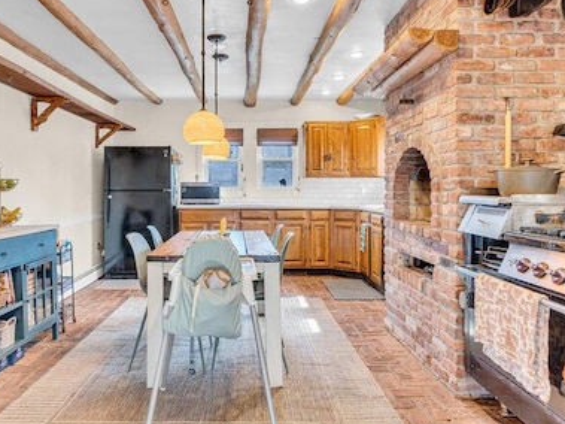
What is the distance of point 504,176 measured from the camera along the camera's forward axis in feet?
8.12

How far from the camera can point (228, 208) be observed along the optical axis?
625 centimetres

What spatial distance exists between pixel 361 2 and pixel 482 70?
113 centimetres

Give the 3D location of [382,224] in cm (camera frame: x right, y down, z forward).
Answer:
(106, 13, 520)

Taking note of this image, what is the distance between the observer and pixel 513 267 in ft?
7.22

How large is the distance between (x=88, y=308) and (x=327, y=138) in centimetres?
381

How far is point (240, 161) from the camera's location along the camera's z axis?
22.9 feet

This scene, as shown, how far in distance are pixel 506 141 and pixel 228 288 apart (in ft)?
5.52

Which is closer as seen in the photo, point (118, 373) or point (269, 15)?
point (118, 373)

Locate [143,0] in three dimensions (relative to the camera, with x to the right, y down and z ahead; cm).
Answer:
(-91, -137, 294)

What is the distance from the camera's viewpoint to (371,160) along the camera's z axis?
6530 mm

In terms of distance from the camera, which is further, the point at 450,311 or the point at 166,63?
the point at 166,63

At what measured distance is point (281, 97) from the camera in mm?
6768

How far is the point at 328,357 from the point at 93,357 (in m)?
1.63

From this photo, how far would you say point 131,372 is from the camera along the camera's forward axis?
9.84 ft

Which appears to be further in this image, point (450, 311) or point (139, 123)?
point (139, 123)

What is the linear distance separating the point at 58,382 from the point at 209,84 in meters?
3.95

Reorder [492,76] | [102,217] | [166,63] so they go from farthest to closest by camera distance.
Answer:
[102,217]
[166,63]
[492,76]

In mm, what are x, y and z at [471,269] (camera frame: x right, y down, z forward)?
(960, 289, 2530)

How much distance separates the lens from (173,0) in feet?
10.4

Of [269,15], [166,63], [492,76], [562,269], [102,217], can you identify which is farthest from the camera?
[102,217]

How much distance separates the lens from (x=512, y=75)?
8.90ft

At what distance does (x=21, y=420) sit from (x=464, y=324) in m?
2.40
